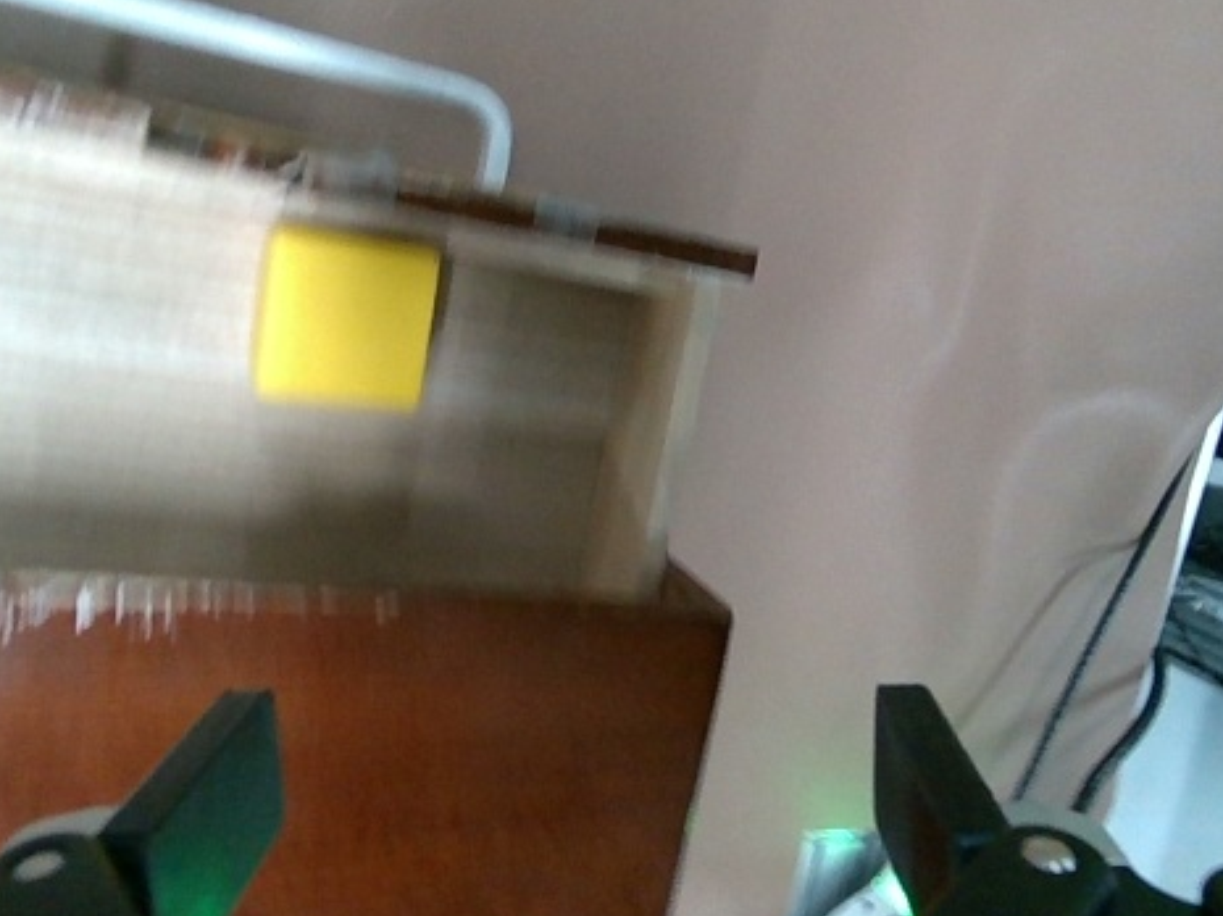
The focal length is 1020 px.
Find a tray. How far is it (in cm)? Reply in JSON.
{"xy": [27, 335], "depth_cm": 31.8}
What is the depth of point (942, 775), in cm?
12.4
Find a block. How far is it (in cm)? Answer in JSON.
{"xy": [351, 319], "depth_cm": 31.4}
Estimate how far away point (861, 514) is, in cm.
60.5
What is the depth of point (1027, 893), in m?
0.10
